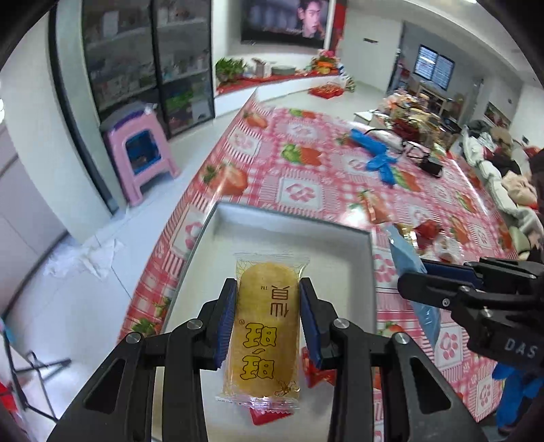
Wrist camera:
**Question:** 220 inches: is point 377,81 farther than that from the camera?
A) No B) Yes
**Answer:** A

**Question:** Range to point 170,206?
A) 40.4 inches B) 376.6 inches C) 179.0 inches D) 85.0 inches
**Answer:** A

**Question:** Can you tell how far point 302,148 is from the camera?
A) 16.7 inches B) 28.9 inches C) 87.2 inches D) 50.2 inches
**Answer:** A

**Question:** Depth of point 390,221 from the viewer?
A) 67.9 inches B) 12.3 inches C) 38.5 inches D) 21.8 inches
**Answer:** B

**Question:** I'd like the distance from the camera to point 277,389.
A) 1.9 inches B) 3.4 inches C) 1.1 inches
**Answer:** B

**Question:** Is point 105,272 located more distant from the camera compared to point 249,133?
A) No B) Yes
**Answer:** B

